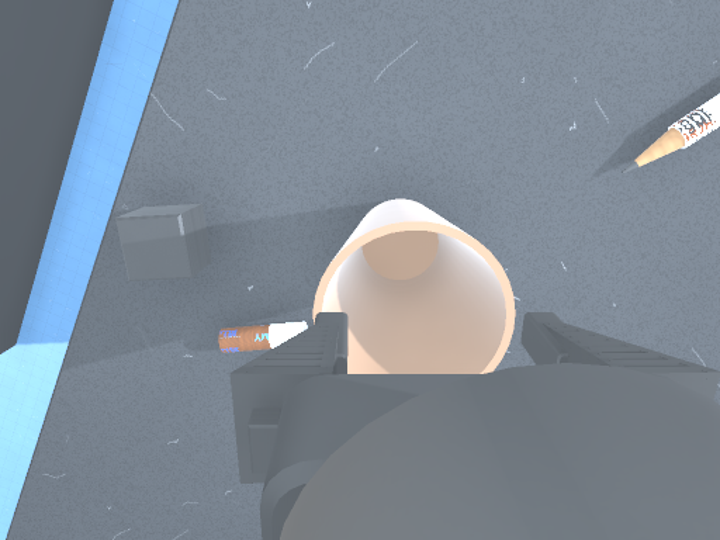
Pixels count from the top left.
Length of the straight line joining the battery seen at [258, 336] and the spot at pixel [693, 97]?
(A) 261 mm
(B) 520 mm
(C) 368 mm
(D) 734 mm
A
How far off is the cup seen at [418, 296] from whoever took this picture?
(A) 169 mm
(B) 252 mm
B
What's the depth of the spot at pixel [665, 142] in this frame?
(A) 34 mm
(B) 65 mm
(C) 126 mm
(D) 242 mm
D
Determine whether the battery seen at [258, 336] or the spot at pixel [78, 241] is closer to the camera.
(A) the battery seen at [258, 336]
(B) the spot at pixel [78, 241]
A
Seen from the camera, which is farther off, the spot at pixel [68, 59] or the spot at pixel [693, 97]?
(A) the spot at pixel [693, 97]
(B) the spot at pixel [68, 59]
B
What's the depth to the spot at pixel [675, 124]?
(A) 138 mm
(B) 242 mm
B
